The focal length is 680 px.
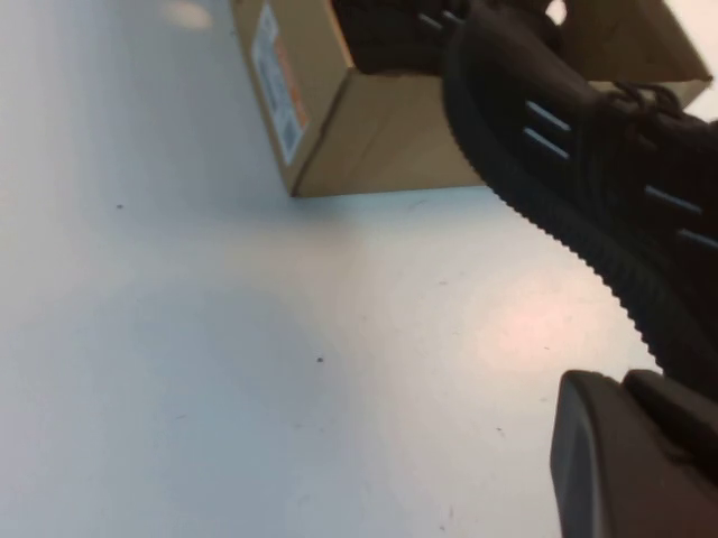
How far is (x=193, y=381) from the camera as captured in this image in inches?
15.70

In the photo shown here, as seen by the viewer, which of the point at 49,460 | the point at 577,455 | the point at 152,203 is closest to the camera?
the point at 577,455

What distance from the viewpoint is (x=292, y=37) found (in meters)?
0.43

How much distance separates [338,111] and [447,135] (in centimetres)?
9.4

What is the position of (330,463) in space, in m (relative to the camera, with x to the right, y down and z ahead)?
(-0.015, 0.106, 0.403)

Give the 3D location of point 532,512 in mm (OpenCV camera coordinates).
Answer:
(112, 144, 433)

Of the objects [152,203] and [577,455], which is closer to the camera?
[577,455]

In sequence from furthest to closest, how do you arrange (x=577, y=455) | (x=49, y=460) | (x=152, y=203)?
(x=152, y=203) > (x=49, y=460) > (x=577, y=455)

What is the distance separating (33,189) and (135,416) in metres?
0.16

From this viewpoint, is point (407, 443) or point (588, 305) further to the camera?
point (588, 305)

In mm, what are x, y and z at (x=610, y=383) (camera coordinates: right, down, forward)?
(39, 15, 104)

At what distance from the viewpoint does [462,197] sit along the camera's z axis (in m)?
0.54

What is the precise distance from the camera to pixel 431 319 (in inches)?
18.74

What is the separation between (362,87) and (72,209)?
194 millimetres

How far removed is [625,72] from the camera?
20.75 inches

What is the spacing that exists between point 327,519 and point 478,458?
0.359 feet

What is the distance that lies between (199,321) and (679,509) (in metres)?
0.37

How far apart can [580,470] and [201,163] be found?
0.41 meters

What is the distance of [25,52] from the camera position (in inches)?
18.32

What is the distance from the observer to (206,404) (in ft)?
1.29

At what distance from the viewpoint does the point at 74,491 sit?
1.153 ft

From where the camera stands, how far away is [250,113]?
0.51 meters

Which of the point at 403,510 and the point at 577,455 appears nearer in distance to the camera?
the point at 577,455
